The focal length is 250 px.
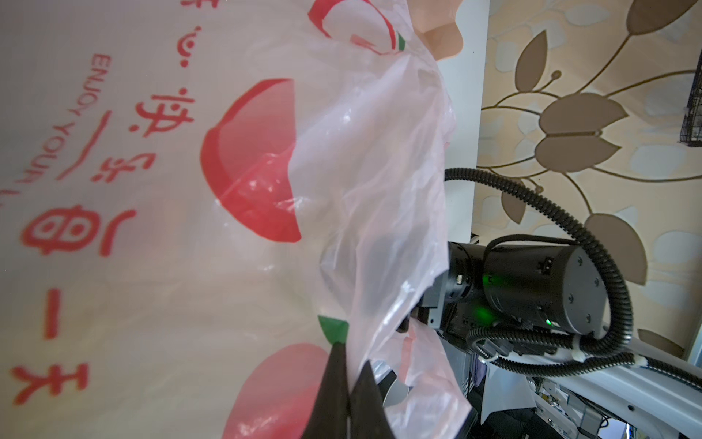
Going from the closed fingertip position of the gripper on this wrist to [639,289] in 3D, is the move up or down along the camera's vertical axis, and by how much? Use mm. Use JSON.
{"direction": "down", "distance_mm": 75}

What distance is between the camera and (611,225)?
516mm

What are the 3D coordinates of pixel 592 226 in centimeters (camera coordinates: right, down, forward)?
(53.0, 0.6, 53.7)

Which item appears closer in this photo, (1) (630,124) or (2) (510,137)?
(1) (630,124)

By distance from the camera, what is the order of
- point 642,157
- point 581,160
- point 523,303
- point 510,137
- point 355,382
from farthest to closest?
point 510,137
point 581,160
point 642,157
point 523,303
point 355,382

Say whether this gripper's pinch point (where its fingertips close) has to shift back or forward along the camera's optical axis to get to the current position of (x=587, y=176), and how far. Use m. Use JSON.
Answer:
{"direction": "forward", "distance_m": 0.434}

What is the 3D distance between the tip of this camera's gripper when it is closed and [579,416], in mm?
901

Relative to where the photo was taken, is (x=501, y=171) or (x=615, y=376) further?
(x=501, y=171)

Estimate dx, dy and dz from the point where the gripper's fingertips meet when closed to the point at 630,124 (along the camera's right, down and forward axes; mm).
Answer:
(538, -229, 378)

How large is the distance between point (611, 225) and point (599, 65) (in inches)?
11.86

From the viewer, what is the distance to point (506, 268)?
20.3 cm

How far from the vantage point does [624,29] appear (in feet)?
1.503

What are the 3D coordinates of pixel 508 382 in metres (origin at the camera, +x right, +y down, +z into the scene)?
(0.632, 0.588, 0.980)

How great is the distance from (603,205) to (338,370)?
2.295 ft

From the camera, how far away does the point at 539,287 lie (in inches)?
7.16

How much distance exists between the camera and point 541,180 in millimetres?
589

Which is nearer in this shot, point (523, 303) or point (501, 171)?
point (523, 303)

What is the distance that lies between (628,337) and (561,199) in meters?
0.515

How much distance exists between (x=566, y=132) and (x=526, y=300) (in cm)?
54.6

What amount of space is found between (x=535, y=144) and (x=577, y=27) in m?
0.216

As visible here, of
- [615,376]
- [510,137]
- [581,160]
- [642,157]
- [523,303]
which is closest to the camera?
[523,303]

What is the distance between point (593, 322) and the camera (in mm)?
178

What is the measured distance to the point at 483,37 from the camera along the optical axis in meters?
0.539

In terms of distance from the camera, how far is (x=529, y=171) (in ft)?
1.979

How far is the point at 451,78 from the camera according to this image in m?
0.473

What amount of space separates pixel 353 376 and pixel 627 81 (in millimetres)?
715

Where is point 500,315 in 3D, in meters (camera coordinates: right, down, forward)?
(0.136, 0.077, 0.222)
